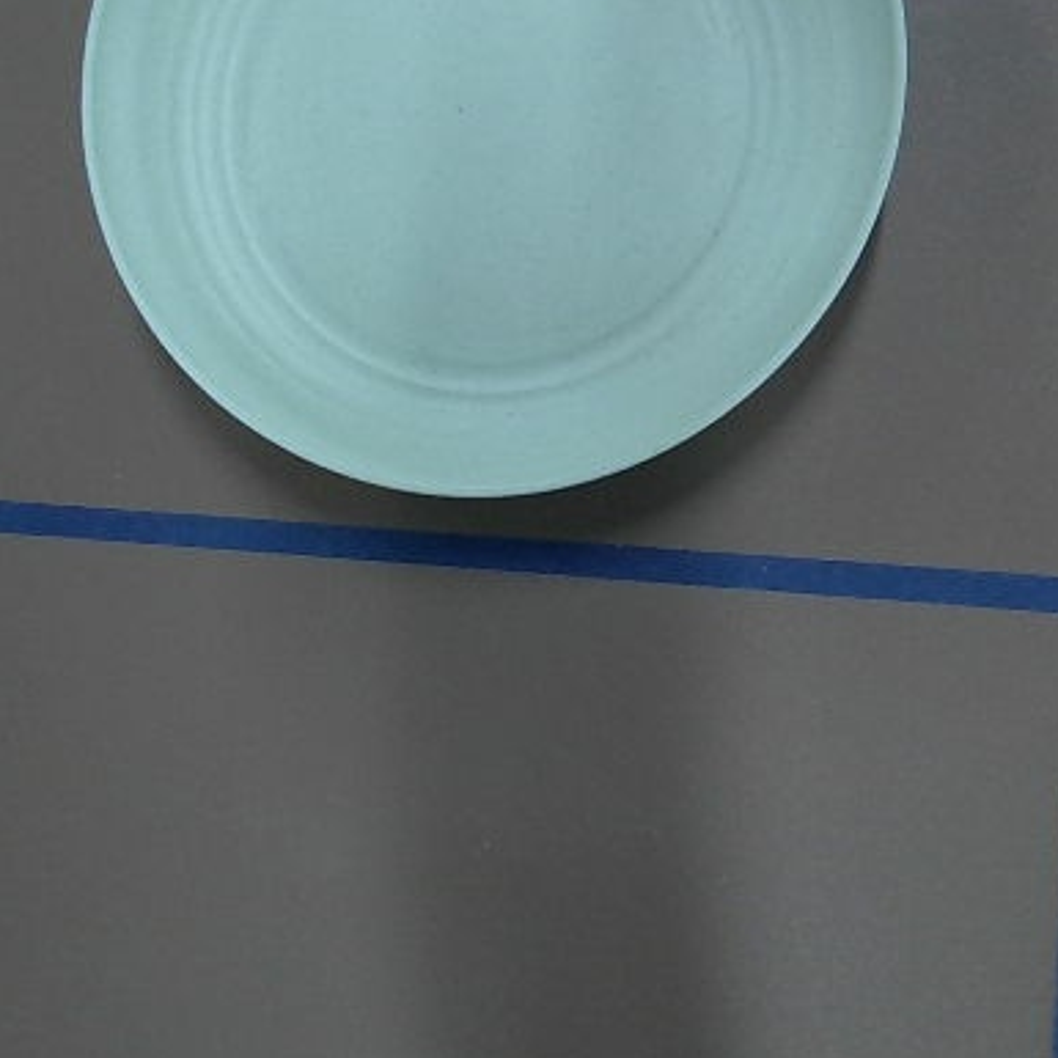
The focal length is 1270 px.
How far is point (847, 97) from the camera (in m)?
0.34
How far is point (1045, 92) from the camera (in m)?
0.36
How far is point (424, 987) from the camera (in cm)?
37.9
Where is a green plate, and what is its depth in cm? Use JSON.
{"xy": [487, 144], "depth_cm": 37.3}
